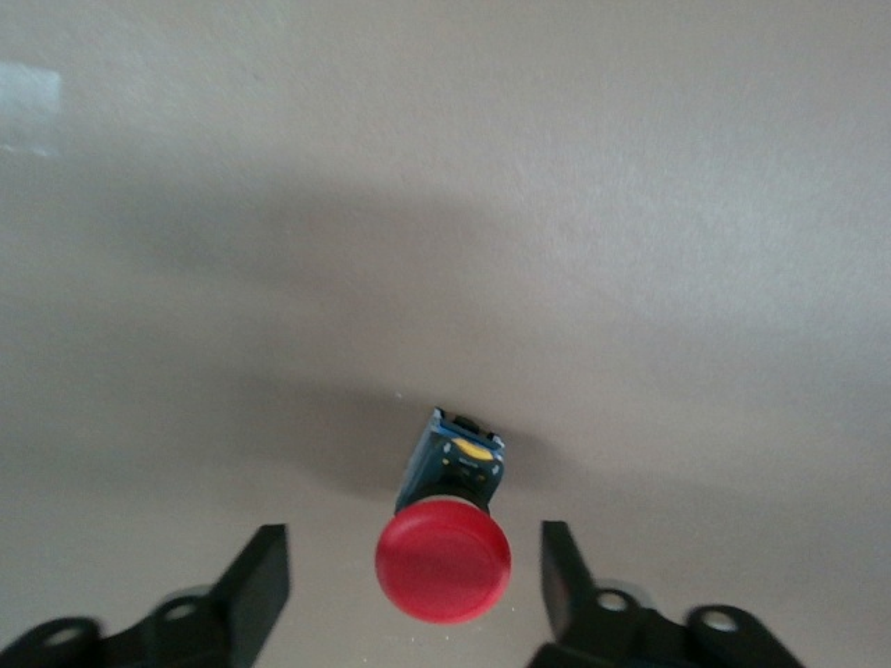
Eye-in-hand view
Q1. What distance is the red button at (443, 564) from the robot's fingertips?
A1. roughly 0.7 in

